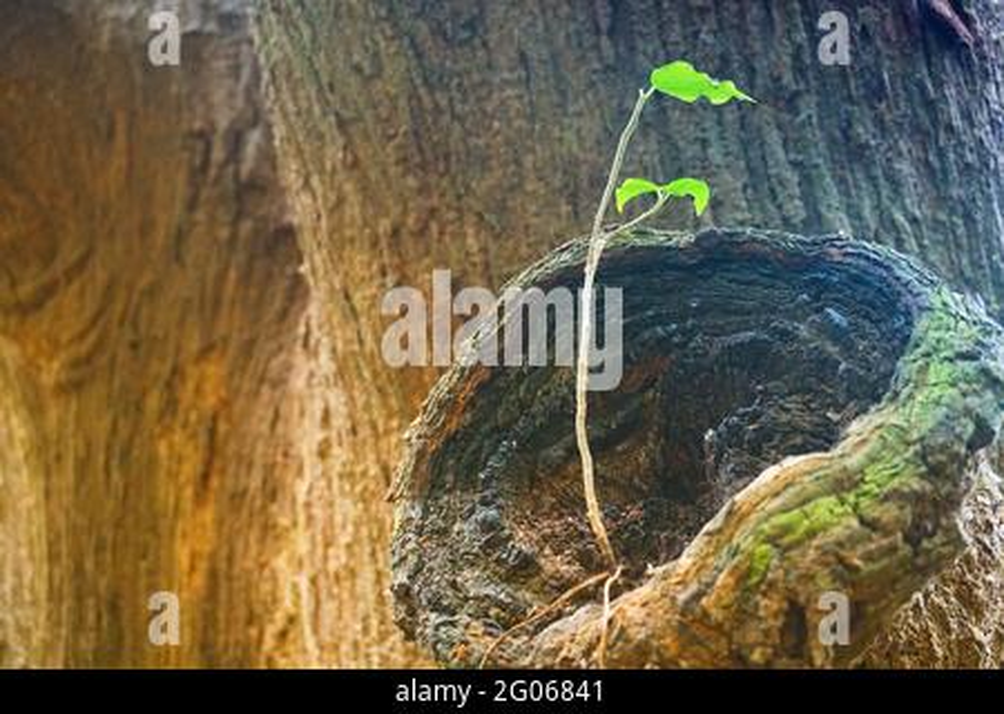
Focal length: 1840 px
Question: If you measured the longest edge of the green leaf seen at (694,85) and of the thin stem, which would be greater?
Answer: The thin stem

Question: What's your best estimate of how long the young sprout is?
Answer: 8 inches

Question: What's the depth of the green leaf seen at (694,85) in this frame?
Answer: 29 inches

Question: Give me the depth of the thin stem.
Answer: 29 inches

